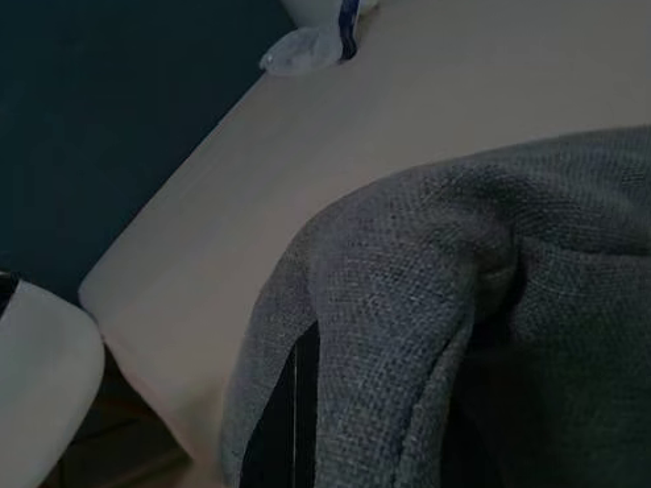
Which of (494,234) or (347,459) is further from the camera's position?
(494,234)

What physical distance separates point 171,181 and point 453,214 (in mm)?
1044

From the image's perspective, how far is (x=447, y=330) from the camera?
70 mm

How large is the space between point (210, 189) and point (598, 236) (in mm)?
840

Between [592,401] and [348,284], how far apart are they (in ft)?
0.186

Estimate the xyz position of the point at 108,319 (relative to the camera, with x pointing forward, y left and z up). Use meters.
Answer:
(0.799, 0.332, -0.115)

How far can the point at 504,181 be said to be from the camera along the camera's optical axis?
9.0 cm

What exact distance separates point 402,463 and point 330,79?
0.933m

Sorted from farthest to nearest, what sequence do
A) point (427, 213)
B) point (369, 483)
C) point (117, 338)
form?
point (117, 338), point (427, 213), point (369, 483)

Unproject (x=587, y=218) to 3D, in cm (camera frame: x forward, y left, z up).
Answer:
(9.3, -4.4, 0.4)

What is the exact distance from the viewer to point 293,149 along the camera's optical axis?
0.831 meters

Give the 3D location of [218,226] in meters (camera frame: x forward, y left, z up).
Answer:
(0.798, 0.162, 0.027)

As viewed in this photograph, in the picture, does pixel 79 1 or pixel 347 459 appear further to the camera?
pixel 79 1

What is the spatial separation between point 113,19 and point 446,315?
110.7 centimetres

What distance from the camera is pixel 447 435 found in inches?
2.72

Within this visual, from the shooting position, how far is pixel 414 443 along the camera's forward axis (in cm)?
6.2

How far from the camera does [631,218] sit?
0.098 meters

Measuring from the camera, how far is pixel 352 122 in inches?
31.57

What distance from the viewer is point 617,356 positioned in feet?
0.317

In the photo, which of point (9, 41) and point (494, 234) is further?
point (9, 41)

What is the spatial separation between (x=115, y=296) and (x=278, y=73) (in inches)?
23.02

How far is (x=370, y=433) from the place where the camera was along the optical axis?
6.3 centimetres

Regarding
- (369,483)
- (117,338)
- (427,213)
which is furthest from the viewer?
(117,338)
